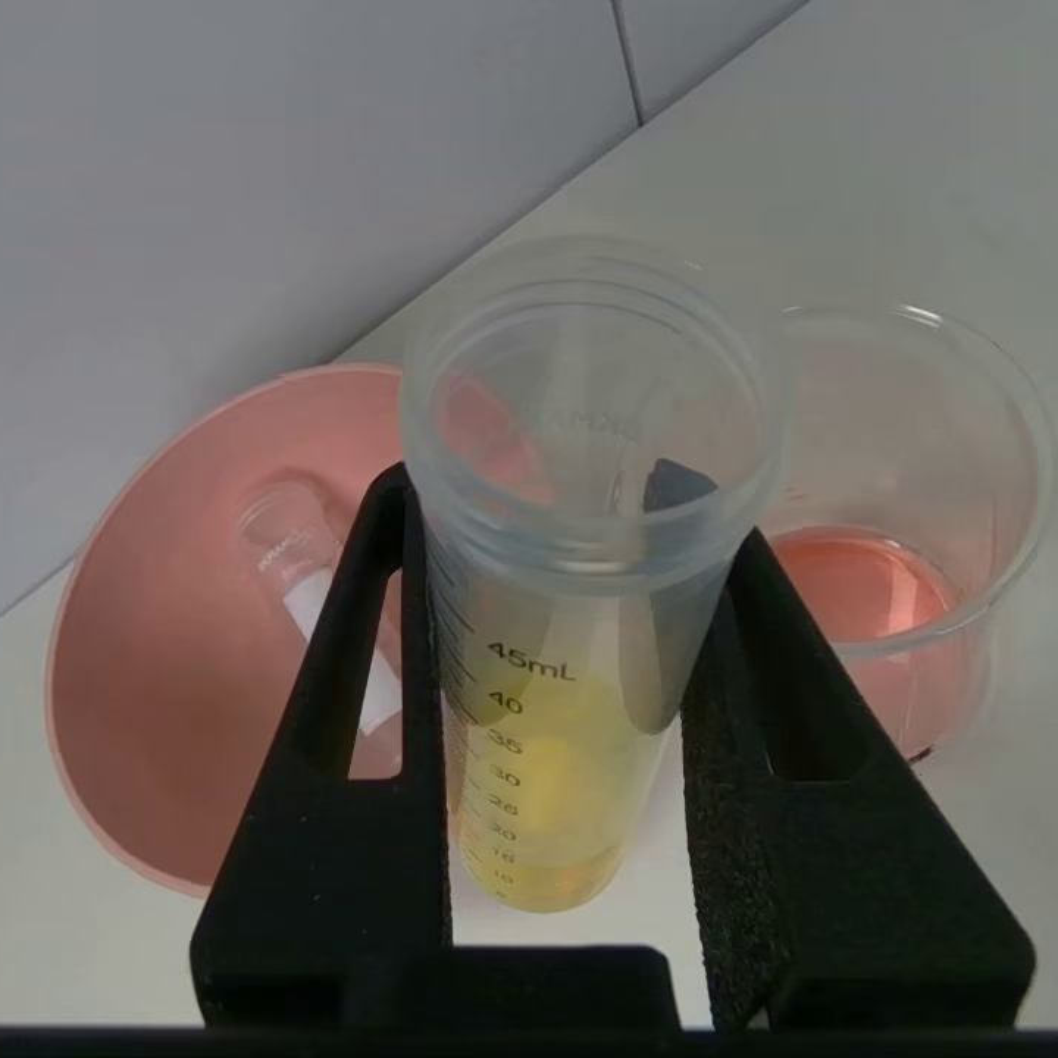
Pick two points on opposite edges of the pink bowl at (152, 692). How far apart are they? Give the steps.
Physical size ≈ 13.9 cm
Edge pixels: (97, 834), (297, 371)
Size in pixels = √((297 - 97)² + (834 - 371)²) = 504 px
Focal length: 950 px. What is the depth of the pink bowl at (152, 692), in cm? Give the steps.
Depth = focal length · physical size / size in pixels = 950 · 13.9 / 504 = 26.2 cm
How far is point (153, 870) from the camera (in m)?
0.226
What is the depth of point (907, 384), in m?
0.302
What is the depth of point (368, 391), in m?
0.281
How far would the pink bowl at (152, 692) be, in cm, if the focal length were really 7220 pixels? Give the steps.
Depth = focal length · physical size / size in pixels = 7220 · 13.9 / 504 = 199.1 cm
